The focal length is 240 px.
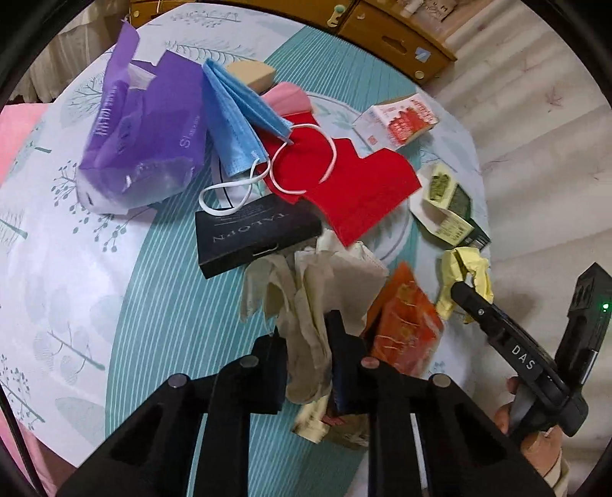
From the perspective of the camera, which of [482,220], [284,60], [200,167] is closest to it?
[200,167]

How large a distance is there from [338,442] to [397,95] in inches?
16.93

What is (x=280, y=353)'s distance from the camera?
0.08m

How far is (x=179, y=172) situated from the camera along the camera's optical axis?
119 millimetres

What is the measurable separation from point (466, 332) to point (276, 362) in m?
0.26

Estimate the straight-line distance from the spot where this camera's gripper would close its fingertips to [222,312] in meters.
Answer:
0.06

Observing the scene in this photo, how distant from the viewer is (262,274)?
0.10 meters

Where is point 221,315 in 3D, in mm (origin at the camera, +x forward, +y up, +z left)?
(143, -37, 54)

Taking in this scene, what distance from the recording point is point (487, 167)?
335 mm

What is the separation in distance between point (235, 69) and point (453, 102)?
594mm

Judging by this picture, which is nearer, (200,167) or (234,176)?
(200,167)

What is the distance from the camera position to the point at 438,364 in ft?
0.67

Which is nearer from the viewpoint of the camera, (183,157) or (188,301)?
(183,157)

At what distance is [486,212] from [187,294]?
1.389 ft

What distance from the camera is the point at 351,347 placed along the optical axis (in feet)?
0.27

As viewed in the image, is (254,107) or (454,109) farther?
(454,109)

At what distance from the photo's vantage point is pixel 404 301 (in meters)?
0.17

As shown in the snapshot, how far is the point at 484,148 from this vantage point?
352 millimetres

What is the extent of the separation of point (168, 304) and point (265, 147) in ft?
0.43

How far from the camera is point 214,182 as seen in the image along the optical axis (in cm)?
15.7

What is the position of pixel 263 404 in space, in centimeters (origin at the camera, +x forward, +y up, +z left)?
(6.1, -4.4, 1.3)

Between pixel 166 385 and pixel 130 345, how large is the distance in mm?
91

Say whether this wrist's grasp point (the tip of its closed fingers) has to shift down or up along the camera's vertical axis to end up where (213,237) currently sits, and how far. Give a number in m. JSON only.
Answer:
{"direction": "up", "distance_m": 0.046}

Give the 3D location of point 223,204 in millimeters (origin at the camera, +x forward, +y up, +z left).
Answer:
(157, 38, 57)

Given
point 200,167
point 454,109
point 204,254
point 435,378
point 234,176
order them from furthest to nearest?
1. point 454,109
2. point 234,176
3. point 200,167
4. point 204,254
5. point 435,378

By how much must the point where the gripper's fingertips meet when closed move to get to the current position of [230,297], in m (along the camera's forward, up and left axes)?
(0.017, 0.010, 0.049)

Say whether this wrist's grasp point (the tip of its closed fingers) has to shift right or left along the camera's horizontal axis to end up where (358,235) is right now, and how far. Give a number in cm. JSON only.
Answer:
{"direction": "right", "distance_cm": 3.0}
